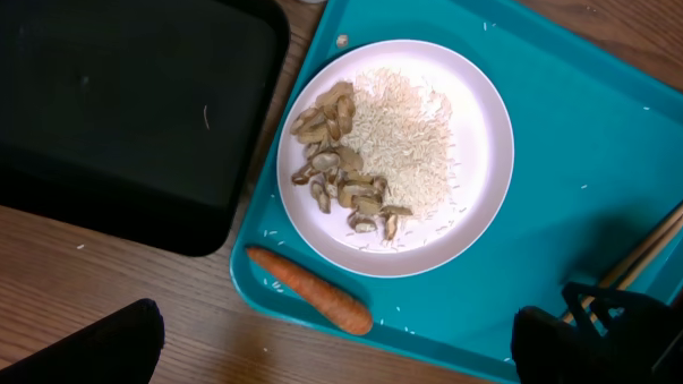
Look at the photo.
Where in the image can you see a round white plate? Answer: <472, 155>
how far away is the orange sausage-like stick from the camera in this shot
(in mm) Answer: 304 mm
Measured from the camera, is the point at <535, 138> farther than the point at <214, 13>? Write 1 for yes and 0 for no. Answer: 1
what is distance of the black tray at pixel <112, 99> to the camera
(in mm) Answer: 265 mm
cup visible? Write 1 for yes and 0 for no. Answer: 0
